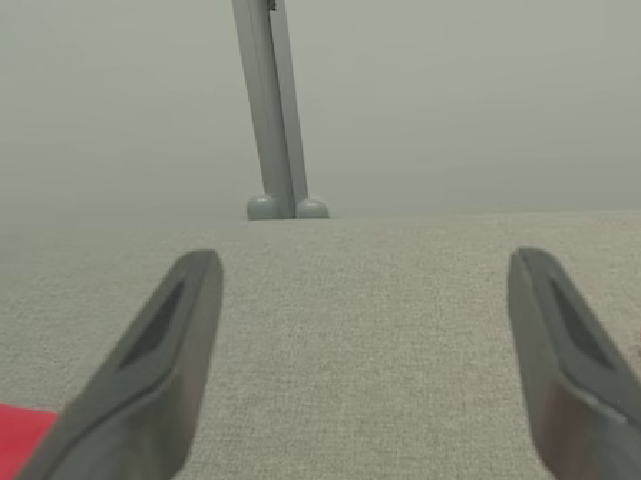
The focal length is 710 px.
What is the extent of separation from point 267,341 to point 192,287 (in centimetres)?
30.0

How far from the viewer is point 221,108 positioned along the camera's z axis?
0.84m

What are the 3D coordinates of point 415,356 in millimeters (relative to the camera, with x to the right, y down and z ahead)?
(49, 61, 373)

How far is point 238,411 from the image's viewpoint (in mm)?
347

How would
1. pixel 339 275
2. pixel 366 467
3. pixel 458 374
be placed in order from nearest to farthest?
pixel 366 467 → pixel 458 374 → pixel 339 275

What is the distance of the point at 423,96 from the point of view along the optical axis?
780mm

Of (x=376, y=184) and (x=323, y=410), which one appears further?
(x=376, y=184)

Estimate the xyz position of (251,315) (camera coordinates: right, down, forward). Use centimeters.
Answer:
(-4.1, 4.4, 41.9)

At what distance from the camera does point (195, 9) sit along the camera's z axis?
781mm

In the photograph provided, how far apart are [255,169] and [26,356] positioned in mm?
492

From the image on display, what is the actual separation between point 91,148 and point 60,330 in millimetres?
505

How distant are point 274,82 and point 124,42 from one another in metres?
0.18

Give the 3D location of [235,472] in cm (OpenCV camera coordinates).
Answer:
(-3.7, 10.1, 31.5)

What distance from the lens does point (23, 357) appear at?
40.7cm

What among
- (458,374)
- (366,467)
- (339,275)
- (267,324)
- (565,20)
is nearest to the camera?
(366,467)

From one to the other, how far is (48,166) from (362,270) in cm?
59.3

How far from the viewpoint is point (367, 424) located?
1.087 feet

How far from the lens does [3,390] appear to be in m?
0.38

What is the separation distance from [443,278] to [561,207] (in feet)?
1.42

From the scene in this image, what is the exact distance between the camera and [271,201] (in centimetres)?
89.0

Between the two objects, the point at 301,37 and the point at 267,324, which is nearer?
the point at 267,324

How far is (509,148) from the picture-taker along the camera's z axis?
79.2cm

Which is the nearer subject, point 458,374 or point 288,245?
point 458,374
